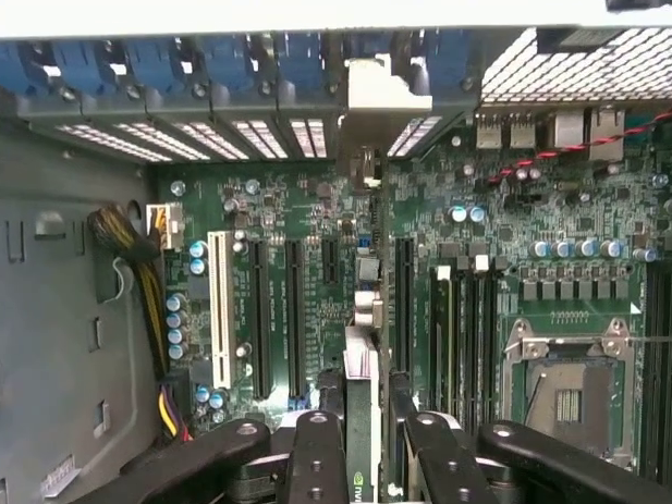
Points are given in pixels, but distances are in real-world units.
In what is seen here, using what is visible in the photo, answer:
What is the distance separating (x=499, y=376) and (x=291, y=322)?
124 millimetres

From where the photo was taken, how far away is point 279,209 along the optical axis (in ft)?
0.790

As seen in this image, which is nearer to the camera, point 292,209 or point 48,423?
point 48,423

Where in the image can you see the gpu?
(362, 423)

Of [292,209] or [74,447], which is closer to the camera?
[74,447]

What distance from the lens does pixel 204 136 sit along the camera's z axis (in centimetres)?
17.0

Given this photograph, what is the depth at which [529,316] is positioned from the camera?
0.244m

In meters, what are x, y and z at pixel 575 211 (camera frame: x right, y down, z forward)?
(0.135, -0.023, 0.241)

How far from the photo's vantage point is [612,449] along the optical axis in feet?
0.810

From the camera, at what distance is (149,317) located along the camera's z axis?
232mm

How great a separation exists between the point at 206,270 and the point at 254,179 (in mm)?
57

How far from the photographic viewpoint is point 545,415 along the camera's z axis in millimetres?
245

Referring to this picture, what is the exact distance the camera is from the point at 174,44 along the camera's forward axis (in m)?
0.117

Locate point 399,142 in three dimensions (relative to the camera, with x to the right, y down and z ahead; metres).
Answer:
(0.028, -0.048, 0.189)

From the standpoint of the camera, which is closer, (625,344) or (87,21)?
(87,21)

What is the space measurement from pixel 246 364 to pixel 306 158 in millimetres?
120

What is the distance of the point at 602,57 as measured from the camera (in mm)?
146

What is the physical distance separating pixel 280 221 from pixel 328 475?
0.175 m
